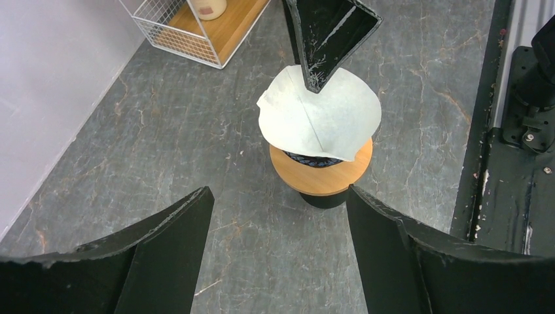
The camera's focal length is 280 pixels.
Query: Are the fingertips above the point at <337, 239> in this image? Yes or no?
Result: Yes
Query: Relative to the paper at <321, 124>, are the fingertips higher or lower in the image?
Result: Lower
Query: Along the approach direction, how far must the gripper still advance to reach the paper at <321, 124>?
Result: Roughly 108 mm
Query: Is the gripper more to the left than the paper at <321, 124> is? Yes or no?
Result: Yes
